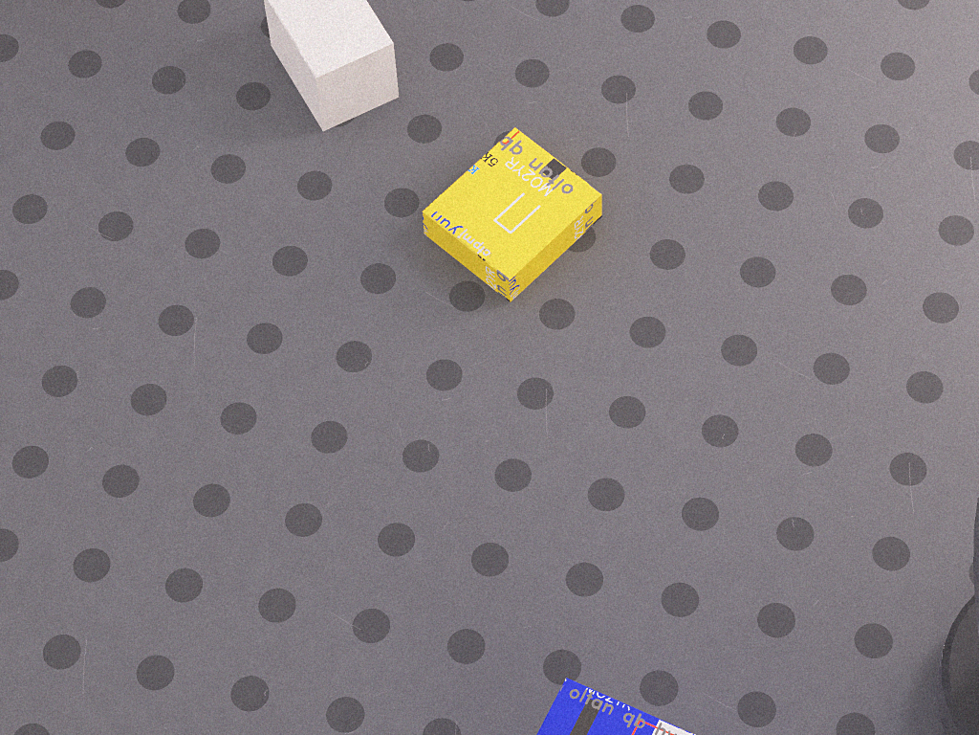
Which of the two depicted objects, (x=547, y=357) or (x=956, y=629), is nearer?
(x=956, y=629)

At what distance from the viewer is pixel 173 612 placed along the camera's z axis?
1.720m

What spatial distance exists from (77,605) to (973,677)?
51.9 centimetres

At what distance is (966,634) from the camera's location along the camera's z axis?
1659 millimetres

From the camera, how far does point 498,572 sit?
1726mm

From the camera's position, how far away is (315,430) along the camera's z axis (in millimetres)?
1776

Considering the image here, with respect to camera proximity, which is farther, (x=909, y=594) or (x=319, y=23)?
(x=319, y=23)

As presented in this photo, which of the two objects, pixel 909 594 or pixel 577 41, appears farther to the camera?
pixel 577 41

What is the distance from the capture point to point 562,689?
1.484m

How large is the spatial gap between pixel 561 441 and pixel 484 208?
0.158 m

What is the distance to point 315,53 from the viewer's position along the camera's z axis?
72.30 inches

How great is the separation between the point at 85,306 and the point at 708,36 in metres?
0.438

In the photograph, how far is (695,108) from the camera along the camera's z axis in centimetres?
188.1

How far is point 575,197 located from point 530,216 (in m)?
0.031

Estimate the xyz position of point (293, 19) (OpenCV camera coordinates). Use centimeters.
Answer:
(-12.3, -21.8, 184.9)

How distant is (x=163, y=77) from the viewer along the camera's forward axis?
1905 mm

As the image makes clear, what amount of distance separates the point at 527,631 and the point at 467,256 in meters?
0.247

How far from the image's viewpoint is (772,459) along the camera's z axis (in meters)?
1.756

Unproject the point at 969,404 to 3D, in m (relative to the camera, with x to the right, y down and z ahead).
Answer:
(0.289, 0.022, 1.771)

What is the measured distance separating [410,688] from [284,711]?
73mm

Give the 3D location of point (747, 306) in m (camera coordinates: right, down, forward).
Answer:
(0.158, -0.037, 1.808)
